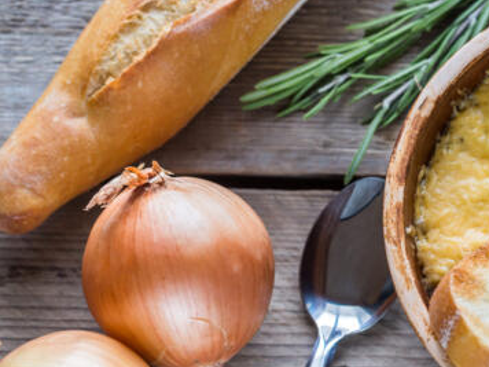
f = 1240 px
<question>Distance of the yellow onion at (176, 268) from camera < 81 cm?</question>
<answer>Yes.</answer>
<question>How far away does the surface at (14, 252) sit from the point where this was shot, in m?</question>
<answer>0.534 m.</answer>
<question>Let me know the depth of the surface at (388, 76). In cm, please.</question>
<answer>53.4 cm.</answer>
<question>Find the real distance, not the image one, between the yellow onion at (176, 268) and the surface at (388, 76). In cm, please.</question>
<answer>12.9 cm.</answer>
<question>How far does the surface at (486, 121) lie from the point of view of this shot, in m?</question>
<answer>0.474 m.</answer>
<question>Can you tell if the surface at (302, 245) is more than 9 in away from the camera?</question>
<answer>Yes.</answer>
